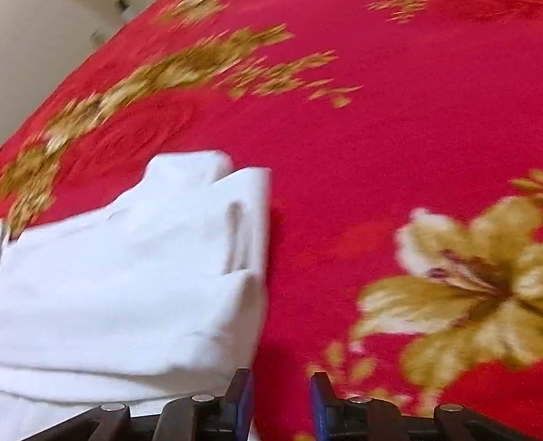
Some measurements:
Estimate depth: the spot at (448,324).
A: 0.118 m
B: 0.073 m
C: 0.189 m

C

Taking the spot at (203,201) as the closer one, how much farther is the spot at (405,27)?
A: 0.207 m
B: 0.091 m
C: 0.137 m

A

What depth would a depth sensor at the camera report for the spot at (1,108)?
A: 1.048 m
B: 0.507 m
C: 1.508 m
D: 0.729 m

C

